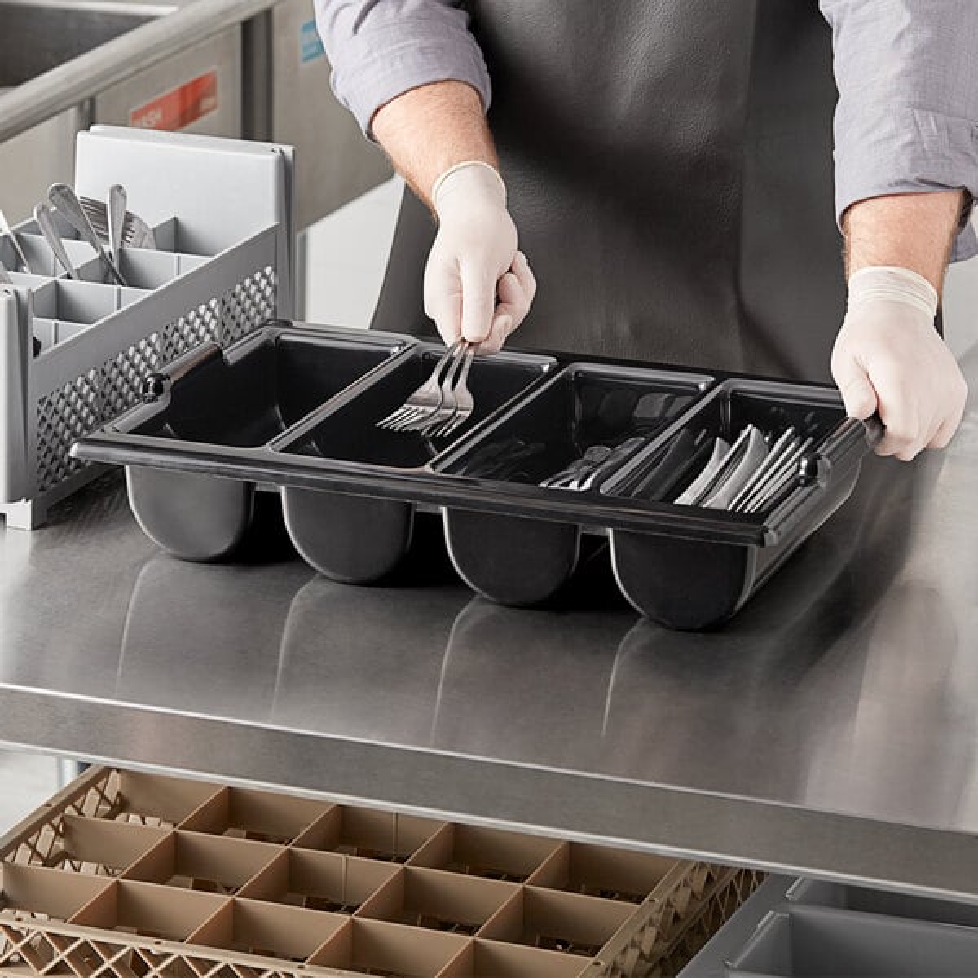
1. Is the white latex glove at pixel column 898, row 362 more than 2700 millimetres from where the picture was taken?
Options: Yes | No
No
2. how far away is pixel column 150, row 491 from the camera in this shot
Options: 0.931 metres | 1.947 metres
1.947 metres
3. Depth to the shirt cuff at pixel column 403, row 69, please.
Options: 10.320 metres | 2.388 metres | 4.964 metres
2.388 metres
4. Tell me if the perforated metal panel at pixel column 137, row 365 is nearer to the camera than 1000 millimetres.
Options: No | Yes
No
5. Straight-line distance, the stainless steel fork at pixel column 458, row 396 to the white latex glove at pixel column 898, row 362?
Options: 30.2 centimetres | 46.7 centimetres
30.2 centimetres
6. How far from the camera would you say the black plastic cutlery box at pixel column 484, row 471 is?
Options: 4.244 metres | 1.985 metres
1.985 metres
